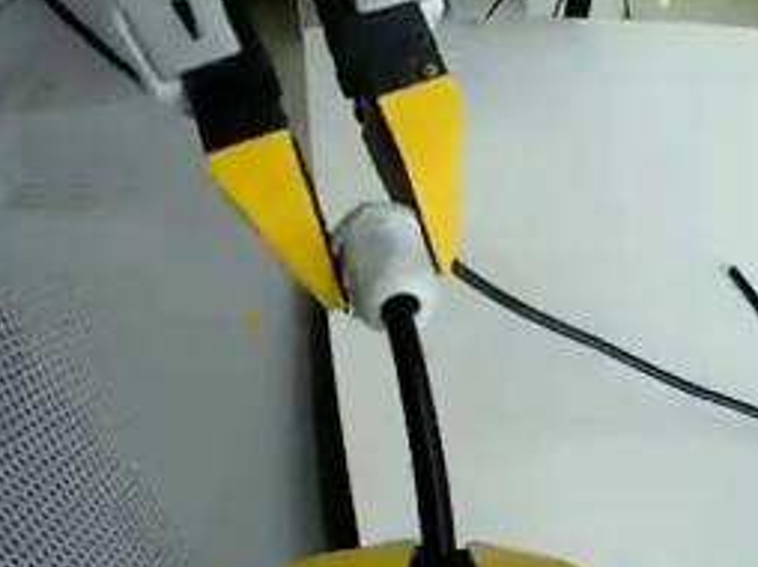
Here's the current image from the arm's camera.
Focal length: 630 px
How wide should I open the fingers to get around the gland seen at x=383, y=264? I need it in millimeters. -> 21 mm, roughly.
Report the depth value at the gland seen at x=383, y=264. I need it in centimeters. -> Around 14.0 cm.
